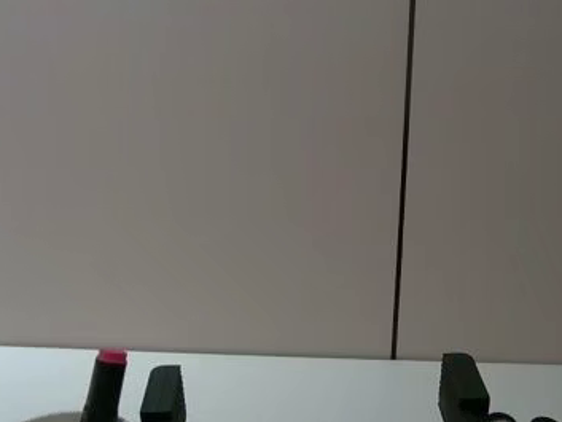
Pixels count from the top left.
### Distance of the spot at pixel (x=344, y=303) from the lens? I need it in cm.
52.8

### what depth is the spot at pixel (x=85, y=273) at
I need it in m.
0.547

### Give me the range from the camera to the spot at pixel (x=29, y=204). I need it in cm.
52.9

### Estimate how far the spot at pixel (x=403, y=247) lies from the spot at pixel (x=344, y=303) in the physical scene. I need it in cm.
7.0

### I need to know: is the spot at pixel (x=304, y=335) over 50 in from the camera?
no

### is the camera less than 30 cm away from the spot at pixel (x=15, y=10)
no

